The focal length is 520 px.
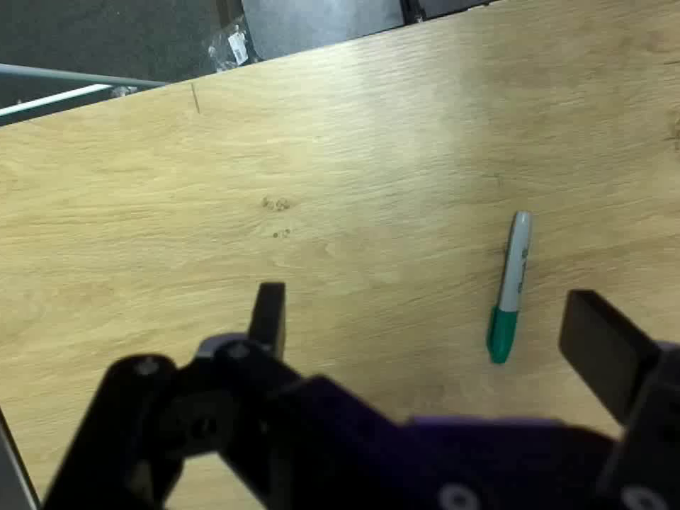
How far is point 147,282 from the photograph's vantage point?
0.46 metres

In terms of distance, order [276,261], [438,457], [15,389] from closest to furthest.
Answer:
[438,457] → [276,261] → [15,389]

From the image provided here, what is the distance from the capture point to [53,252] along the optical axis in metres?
0.46

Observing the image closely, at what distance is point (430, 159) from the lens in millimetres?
433

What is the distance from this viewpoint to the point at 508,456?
0.292 ft

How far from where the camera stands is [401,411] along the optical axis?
1.609 feet

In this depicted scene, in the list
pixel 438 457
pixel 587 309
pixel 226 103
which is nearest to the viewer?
pixel 438 457

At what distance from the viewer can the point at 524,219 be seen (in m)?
0.44

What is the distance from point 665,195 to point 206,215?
0.38m

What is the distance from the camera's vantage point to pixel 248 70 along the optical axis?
420mm

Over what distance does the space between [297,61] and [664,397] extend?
1.244 ft

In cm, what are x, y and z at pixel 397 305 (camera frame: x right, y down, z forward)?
(5.1, 4.5, 46.5)

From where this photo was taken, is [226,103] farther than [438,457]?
Yes

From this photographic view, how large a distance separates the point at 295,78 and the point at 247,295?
0.624 ft

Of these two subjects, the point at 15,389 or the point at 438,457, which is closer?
the point at 438,457

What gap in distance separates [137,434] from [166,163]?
0.39 meters

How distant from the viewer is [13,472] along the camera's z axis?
519 mm

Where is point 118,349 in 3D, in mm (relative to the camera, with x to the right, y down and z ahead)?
(-208, 89, 478)

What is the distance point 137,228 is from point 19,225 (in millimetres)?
108

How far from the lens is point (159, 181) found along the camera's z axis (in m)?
0.44

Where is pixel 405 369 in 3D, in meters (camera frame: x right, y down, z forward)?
(0.060, 0.105, 0.480)

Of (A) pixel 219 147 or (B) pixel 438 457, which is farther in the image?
(A) pixel 219 147

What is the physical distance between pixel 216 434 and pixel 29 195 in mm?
424
